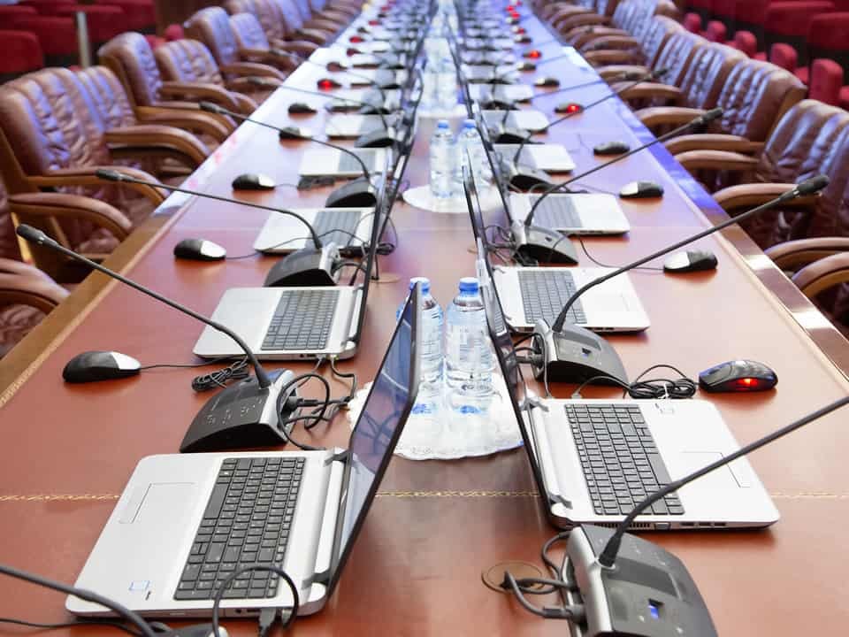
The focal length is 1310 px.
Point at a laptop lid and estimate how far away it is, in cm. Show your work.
Location: (378, 431)
Edge pixels: (327, 595), (417, 285)
Apparent size = sqrt((417 - 327)^2 + (595 - 285)^2) = 323 px
Physical size ≈ 36.2 cm
Depth = focal length * physical size / apparent size = 1310 * 36.2 / 323 = 146.8 cm
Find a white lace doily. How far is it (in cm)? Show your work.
Location: (454, 429)
Edge pixels: (351, 425), (521, 434)
Apparent size = sqrt((521 - 351)^2 + (434 - 425)^2) = 170 px
Physical size ≈ 22.7 cm
Depth = focal length * physical size / apparent size = 1310 * 22.7 / 170 = 174.9 cm
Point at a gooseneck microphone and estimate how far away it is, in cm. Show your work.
Location: (595, 350)
Edge pixels: (534, 374), (823, 175)
Apparent size = sqrt((823 - 534)^2 + (374 - 175)^2) = 351 px
Physical size ≈ 49.9 cm
Depth = focal length * physical size / apparent size = 1310 * 49.9 / 351 = 186.2 cm
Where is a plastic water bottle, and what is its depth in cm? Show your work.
Location: (429, 349)
Edge pixels: (424, 277), (431, 413)
Apparent size = sqrt((431 - 424)^2 + (413 - 277)^2) = 136 px
Physical size ≈ 19.0 cm
Depth = focal length * physical size / apparent size = 1310 * 19.0 / 136 = 183.0 cm
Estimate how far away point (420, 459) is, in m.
1.703
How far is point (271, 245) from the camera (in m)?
2.385
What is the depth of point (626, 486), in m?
1.599
